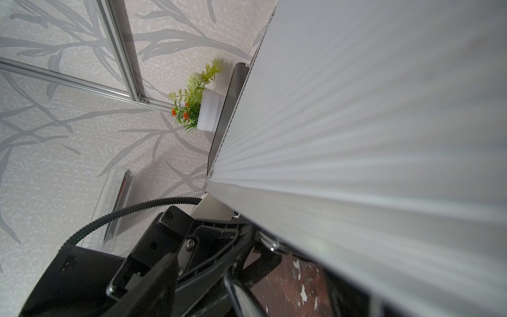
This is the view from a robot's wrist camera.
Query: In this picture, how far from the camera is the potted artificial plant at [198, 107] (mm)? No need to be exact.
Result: Roughly 559 mm.
